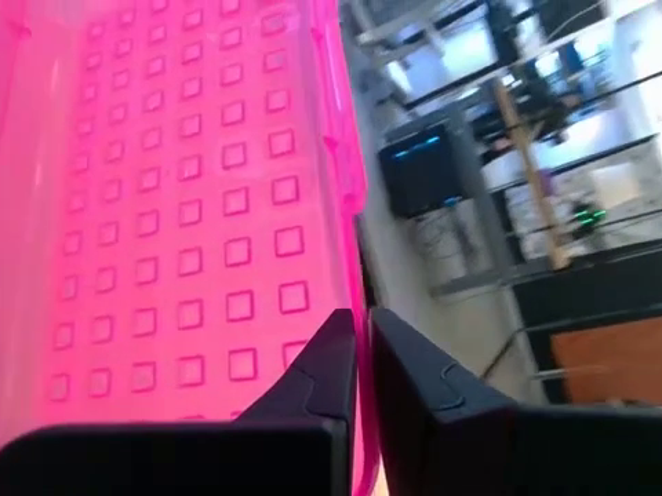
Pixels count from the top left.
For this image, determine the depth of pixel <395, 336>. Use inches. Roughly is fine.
3 in

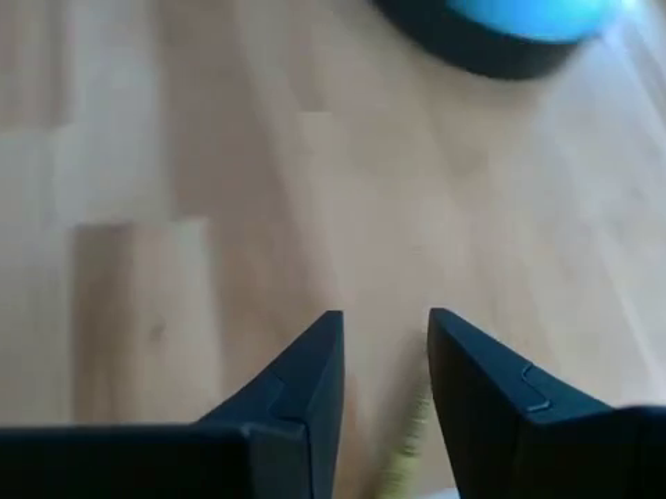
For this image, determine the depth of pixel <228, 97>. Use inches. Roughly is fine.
7 in

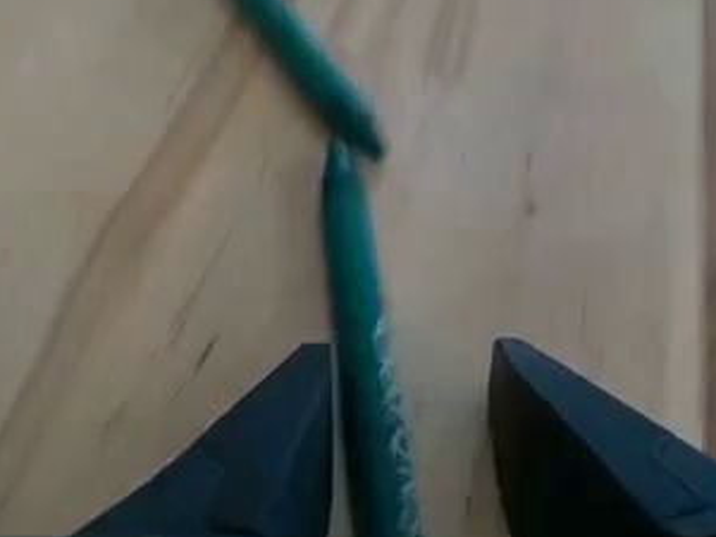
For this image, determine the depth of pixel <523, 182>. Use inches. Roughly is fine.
6 in

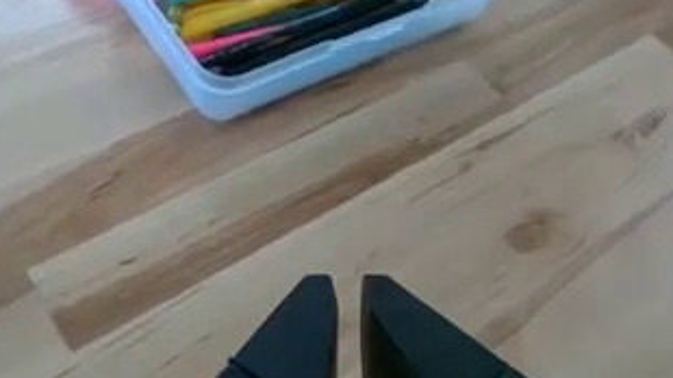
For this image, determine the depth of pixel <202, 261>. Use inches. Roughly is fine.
13 in

